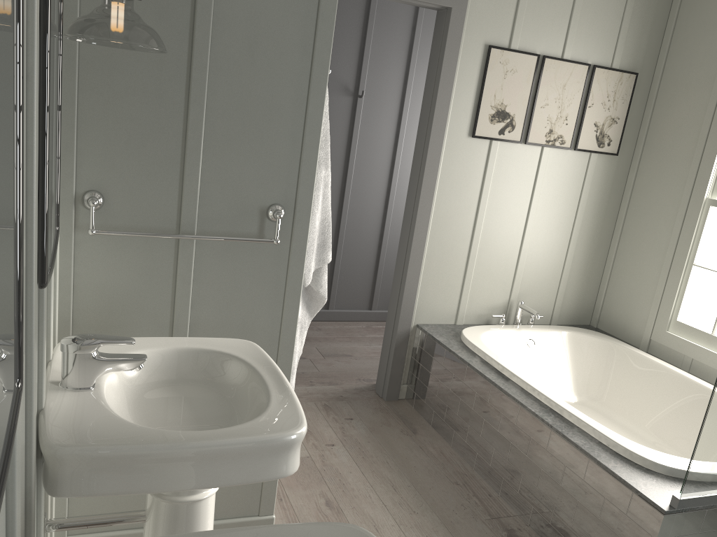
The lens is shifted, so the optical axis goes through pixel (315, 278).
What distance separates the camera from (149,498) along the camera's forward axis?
1.49 m

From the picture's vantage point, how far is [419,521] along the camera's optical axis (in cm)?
251

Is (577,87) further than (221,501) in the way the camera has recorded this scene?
Yes

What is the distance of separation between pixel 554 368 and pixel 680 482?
1371mm

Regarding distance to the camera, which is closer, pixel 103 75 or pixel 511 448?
pixel 103 75

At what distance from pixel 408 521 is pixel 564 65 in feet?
8.08

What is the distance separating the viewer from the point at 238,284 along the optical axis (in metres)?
1.99

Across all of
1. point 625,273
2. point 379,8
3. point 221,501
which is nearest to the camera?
point 221,501

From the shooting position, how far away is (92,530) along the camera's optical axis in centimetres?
208

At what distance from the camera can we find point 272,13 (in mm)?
1785

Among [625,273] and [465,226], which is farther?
[625,273]

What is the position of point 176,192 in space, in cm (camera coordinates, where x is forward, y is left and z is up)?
(184, 41, 26)

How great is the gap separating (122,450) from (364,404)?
2432 mm

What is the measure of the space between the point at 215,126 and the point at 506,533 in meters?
1.95

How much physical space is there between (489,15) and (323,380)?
2.19m

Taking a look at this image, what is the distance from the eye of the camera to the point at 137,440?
1184 millimetres

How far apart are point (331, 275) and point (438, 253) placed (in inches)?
55.6

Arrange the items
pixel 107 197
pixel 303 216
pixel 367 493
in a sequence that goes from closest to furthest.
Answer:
pixel 107 197 → pixel 303 216 → pixel 367 493

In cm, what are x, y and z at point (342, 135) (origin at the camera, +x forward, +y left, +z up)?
(440, -20, 101)

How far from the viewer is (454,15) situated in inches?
119

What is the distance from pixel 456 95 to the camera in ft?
10.4

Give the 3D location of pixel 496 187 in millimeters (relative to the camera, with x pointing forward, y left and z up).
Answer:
(3402, -995, 502)

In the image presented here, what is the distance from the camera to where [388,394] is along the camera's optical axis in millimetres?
3541
